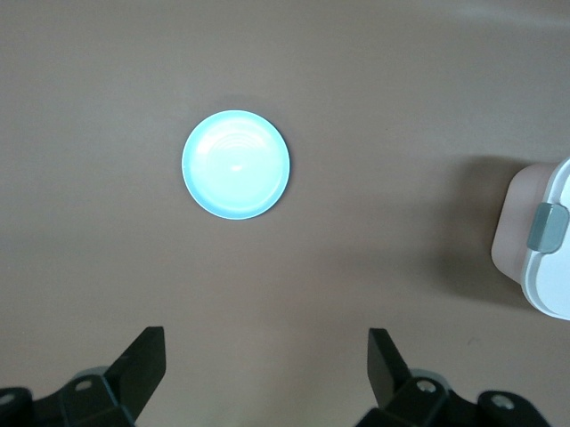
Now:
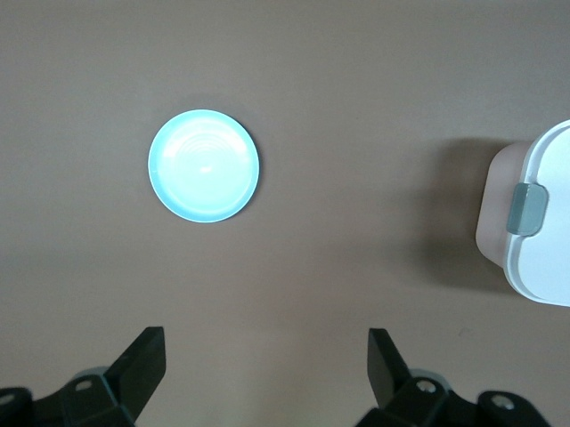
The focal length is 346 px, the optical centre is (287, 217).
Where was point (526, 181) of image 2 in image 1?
[550, 201]
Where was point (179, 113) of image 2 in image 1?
[216, 112]
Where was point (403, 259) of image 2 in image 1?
[419, 267]
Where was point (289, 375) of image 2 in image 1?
[301, 373]
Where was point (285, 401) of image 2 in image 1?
[294, 398]
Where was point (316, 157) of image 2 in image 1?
[344, 163]
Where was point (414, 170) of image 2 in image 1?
[437, 183]
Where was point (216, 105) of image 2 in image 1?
[252, 107]
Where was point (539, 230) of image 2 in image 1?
[558, 248]
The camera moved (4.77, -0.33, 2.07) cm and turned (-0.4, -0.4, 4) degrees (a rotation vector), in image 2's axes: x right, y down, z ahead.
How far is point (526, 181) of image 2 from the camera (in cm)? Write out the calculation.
Match in image 1: (550, 201)
Lens distortion: small
Corrected for the turn = (550, 201) rotated by (0.4, 0.4, -4) degrees = (552, 180)
Parallax in x = 552 - 526 = 26 px
Pixels from centre = 552 - 287 = 265 px
Depth = (focal length * move right - pixels from centre * move ahead) / parallax = (346 * 4.77 - 265 * 2.07) / 26 = (1650.42 - 548.55) / 26 = 1101.87 / 26 = 42.4 cm
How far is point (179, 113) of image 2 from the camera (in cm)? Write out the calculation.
Match in image 1: (216, 112)
Lens distortion: small
Corrected for the turn = (216, 112) rotated by (0.4, 0.4, -4) degrees = (211, 115)
Parallax in x = 211 - 179 = 32 px
Pixels from centre = 211 - 287 = -76 px
Depth = (focal length * move right - pixels from centre * move ahead) / parallax = (346 * 4.77 - (-76) * 2.07) / 32 = (1650.42 - (-157.32)) / 32 = 1807.74 / 32 = 56.5 cm
